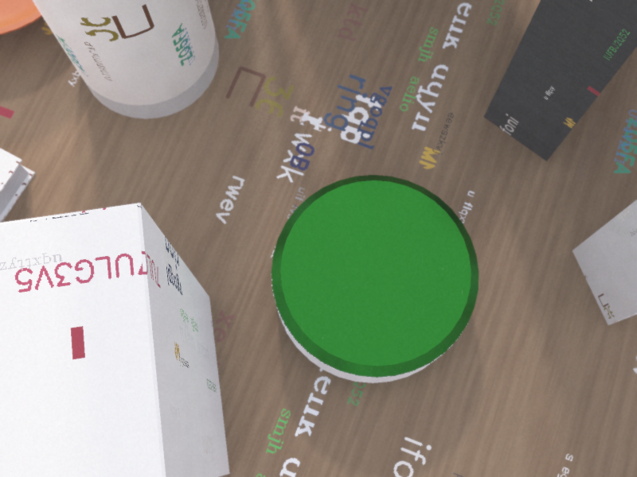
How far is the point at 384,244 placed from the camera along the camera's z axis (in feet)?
1.02

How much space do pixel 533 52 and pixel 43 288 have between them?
0.661 feet

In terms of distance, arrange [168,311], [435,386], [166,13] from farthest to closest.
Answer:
[435,386] → [166,13] → [168,311]

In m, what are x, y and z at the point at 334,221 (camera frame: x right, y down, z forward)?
(0.006, -0.007, 0.314)

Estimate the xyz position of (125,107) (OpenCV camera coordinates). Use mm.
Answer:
(-90, -61, 355)

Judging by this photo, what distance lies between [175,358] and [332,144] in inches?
6.37

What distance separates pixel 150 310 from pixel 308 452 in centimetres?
14.6

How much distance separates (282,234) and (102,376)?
0.429ft

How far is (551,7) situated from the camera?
0.881ft

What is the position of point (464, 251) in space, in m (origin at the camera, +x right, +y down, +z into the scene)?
(0.059, 0.005, 0.311)

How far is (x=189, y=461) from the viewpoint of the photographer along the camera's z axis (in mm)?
228

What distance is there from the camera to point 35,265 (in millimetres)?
205

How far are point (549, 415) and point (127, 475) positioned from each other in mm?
202

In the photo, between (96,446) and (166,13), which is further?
(166,13)

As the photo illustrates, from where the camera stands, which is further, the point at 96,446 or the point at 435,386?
the point at 435,386

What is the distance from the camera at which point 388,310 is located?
0.30 metres

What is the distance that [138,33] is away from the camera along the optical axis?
0.29 meters

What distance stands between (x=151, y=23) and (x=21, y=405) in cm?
16.0

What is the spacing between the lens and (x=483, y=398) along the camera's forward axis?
0.33m

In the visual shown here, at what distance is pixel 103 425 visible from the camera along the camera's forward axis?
0.19 meters

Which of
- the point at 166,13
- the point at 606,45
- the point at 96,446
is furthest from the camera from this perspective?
the point at 166,13

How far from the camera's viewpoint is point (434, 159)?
14.13 inches

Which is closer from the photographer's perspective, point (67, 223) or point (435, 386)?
point (67, 223)
